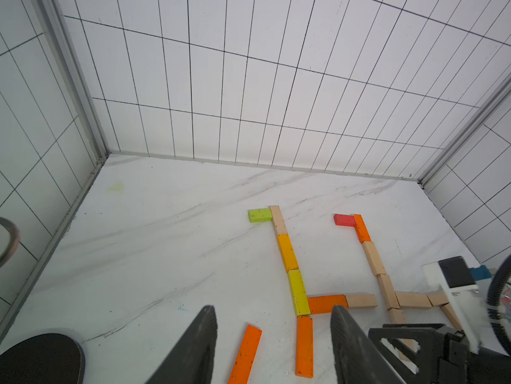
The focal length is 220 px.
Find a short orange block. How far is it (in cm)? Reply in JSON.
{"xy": [321, 303], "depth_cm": 45.5}
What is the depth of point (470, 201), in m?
0.752
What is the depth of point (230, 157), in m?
0.718
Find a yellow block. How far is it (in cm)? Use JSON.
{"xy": [298, 290], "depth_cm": 46.2}
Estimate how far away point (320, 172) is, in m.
0.773
